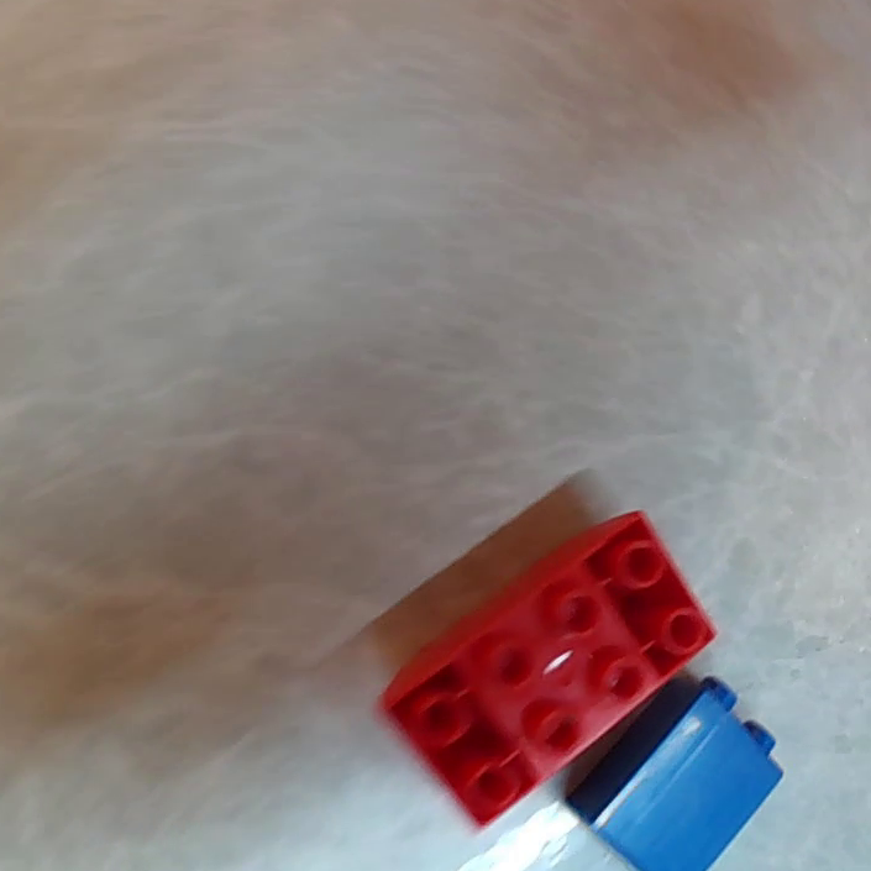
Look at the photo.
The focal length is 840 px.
### Does a leftward nudge carry the dark blue lego at (690, 774) away from the centre or toward the centre of the image? Answer in JSON.
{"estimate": "toward the centre"}

### If you convert top-origin pixel y to y-up coordinates using y' = height - y, which has the smaller y', the red lego at (591, 633) or the dark blue lego at (690, 774)? Answer in JSON.
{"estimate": "the dark blue lego"}

